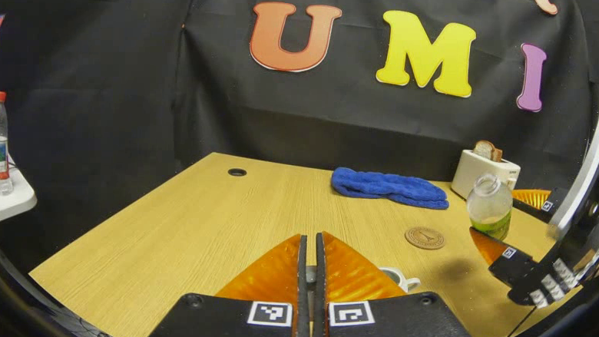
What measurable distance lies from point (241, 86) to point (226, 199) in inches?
17.56

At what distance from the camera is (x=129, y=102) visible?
61.0 centimetres

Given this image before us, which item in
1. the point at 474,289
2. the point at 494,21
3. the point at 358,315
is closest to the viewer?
the point at 358,315

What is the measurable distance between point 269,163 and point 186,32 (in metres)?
0.616

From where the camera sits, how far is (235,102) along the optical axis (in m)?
0.757

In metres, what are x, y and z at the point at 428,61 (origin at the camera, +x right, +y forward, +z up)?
(0.414, 0.629, 0.373)

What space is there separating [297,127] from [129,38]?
0.649 meters

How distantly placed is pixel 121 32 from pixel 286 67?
0.565m

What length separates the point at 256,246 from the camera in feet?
1.216

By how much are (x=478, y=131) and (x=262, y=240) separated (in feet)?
2.466

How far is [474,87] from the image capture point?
612 millimetres

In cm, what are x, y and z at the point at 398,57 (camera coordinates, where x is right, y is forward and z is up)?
(31.5, 64.9, 39.0)

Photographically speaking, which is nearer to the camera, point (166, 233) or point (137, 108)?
point (166, 233)

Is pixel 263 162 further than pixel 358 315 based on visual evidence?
Yes

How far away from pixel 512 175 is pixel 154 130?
1.110 metres

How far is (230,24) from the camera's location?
690 millimetres

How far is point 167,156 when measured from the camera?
2.576 ft

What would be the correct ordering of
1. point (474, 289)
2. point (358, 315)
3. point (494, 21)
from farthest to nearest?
point (494, 21) > point (474, 289) > point (358, 315)

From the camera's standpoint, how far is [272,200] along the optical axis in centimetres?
53.7

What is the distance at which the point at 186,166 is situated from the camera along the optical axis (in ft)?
2.732

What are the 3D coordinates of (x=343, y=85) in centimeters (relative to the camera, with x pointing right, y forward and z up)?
(13.6, 70.4, 28.8)

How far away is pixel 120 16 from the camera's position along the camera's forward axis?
45.0 cm

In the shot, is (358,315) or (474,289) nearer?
(358,315)
